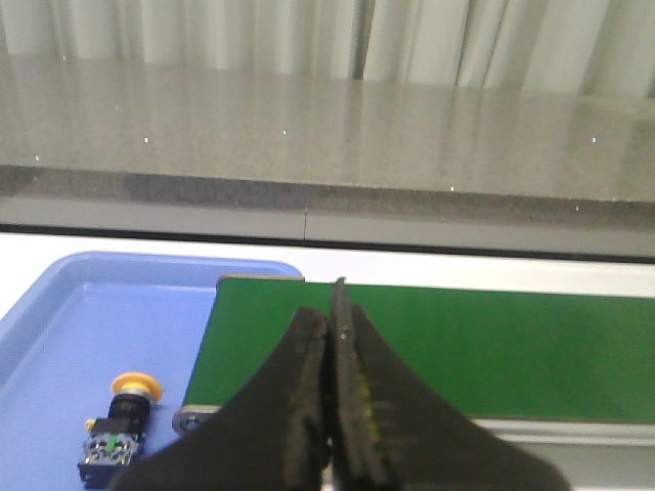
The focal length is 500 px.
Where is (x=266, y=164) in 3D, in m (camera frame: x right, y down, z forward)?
(-0.077, -0.076, 0.629)

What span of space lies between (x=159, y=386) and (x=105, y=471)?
7.7cm

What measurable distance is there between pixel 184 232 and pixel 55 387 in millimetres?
248

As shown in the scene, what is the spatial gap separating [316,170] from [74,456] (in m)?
0.389

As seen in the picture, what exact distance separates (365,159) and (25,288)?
419 millimetres

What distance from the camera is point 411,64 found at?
41.03 inches

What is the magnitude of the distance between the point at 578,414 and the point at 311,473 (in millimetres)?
353

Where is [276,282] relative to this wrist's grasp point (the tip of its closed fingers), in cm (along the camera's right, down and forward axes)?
(-4.6, 1.9, 33.6)

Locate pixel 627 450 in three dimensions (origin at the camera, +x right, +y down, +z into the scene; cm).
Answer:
(21.2, 15.9, 35.9)

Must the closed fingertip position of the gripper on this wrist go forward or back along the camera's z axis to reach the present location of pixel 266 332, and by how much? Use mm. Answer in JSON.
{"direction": "forward", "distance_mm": 280}

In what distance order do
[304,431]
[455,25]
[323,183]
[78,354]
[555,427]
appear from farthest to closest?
[455,25] → [323,183] → [78,354] → [555,427] → [304,431]

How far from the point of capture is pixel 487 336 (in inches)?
16.19

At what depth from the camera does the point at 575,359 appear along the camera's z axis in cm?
39.6

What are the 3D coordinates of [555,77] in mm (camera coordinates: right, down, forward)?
(477, -311, 1070)

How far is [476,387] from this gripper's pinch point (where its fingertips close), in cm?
28.0

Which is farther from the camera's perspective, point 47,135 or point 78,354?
point 47,135

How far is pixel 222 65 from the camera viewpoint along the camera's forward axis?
1.052m

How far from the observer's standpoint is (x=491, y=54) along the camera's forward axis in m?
1.046

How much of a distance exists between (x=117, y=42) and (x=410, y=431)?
1137mm

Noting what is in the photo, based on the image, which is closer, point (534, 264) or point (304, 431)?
point (304, 431)

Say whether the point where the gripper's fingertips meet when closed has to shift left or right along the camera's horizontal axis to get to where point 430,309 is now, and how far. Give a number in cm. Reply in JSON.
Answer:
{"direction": "right", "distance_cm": 8.9}

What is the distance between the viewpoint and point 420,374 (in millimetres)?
370

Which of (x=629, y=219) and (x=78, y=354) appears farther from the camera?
(x=629, y=219)

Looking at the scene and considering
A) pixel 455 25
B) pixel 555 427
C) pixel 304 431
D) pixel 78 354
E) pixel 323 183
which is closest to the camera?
pixel 304 431

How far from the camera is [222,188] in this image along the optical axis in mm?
592

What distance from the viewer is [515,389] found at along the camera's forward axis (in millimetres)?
364

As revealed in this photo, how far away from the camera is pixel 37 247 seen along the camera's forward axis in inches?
23.03
